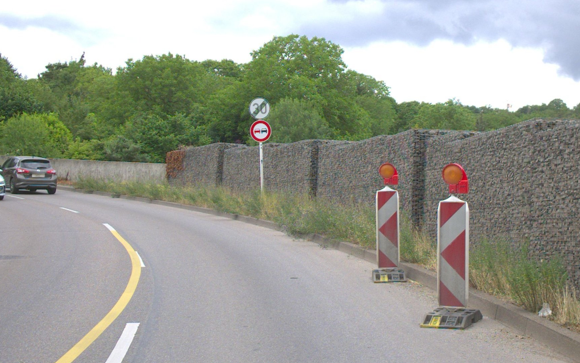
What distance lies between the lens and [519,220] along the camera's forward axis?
14.3 m

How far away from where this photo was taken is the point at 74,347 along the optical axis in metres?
9.91

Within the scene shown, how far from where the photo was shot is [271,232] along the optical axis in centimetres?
2576

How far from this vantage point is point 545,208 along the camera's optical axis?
13422 millimetres

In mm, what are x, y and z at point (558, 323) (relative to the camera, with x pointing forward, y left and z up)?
(10317, -2424, -1272)

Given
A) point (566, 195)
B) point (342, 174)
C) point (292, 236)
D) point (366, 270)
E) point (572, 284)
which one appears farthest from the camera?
point (342, 174)

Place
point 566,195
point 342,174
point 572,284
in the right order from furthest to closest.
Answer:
point 342,174 → point 566,195 → point 572,284

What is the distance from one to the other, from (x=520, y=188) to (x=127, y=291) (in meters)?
5.08

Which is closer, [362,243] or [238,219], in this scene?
[362,243]

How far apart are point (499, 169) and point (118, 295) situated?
17.6 feet

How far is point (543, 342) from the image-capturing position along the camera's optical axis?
32.5 ft

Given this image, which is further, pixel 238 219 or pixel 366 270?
pixel 238 219

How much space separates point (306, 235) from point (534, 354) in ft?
46.8

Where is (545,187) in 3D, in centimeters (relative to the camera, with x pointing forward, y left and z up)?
(1347, -300, -7)

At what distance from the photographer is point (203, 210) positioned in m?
35.2

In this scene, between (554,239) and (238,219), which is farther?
(238,219)

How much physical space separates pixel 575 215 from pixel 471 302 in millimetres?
2139

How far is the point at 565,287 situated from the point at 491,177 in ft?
17.1

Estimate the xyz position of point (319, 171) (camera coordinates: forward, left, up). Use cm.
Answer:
(2951, -77, 25)

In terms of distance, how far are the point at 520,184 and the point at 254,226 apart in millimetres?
13560

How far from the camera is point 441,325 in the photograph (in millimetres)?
10833

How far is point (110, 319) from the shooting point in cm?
1153

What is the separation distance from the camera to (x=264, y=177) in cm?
3467
